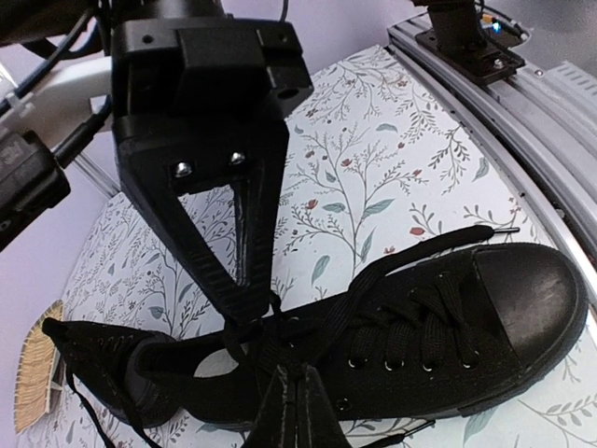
[request] What's the camera depth reading for pixel (346, 284)?
[reply] Looks like 221 mm.
[request] How much distance separates the camera from pixel (521, 366)?
[reply] Close to 100 mm.
[request] Which is closer to the camera if you compare pixel (381, 91) and pixel (150, 114)?
[reply] Should be pixel (150, 114).
[request] Can you estimate how far pixel (555, 78) is from pixel (150, 114)?
[reply] About 353 mm, straight-line.
[request] What distance is pixel (392, 34) from the camera at?
[reply] Estimated at 494 mm.
[request] Depth reading at pixel (330, 145)?
[reply] 343 mm.
[request] depth of pixel (555, 78)
[reply] The depth is 224 mm.
